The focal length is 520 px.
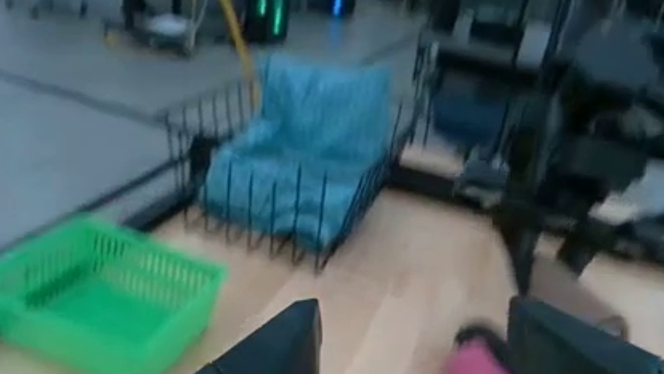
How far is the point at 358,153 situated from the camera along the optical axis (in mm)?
643

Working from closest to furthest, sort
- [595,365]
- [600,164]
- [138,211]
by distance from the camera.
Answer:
[595,365]
[600,164]
[138,211]

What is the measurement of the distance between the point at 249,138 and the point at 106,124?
8.415 ft

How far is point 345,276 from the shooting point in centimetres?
52.6

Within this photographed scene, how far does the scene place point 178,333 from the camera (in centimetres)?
37.7

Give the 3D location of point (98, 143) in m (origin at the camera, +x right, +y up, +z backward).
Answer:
(-1.166, 0.212, -2.705)

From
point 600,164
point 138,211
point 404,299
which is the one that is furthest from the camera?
point 138,211

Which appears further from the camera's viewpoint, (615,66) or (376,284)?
(376,284)

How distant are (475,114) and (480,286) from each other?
5.122 feet

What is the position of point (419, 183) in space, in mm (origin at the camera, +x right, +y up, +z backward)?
(123, 4, -722)

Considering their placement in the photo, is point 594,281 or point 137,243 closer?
point 137,243

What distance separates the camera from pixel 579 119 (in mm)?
433

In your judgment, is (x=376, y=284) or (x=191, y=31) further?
(x=191, y=31)

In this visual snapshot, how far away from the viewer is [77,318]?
0.424 metres

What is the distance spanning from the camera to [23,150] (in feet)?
8.352

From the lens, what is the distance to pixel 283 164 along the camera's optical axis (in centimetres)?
60.8

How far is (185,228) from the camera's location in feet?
1.863

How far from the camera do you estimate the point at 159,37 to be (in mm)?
4354

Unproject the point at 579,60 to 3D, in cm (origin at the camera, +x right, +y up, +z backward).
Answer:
(19.4, 9.9, -39.9)

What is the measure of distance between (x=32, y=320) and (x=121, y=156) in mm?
2412

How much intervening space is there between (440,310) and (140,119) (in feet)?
9.396

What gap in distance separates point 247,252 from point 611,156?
0.352 metres

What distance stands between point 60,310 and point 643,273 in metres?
0.632
